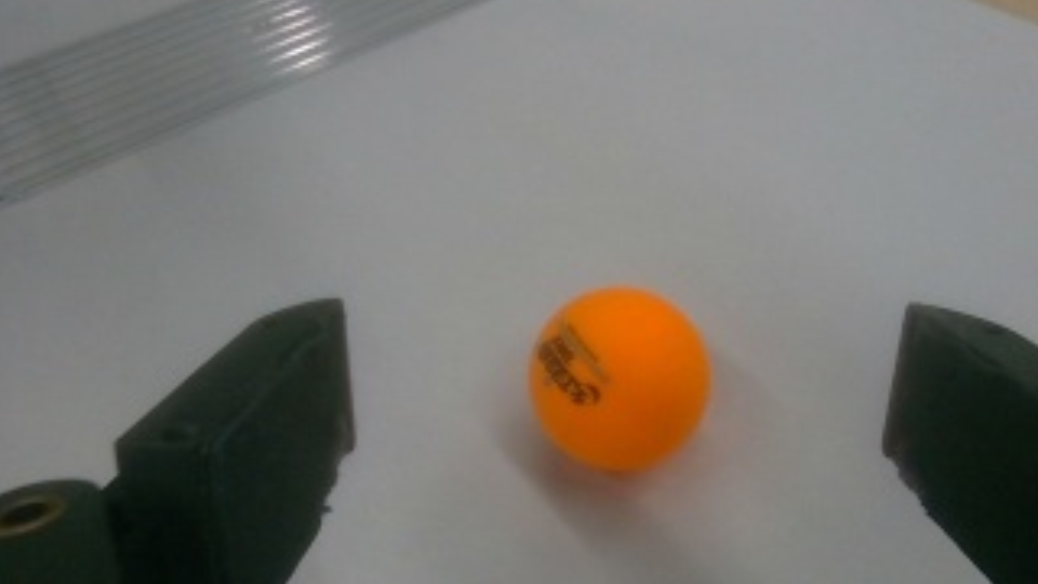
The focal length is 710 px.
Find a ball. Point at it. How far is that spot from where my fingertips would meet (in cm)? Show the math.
Where the fingertips would meet: pixel (609, 329), depth ≈ 11.2 cm
Ball: pixel (621, 377), depth ≈ 14.0 cm
Forward = object depth - fingertip depth = 14.0 - 11.2 = 2.8 cm
Right of the fingertips ≈ 0.5 cm
Down from the fingertips ≈ 1.1 cm
Straight-line distance = sqrt(forward^2 + right^2 + down^2) = sqrt(2.8^2 + 0.5^2 + 1.1^2) = 3.0 cm
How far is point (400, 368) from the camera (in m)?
0.19
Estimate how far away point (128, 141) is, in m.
0.26
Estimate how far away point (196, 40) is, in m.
0.30
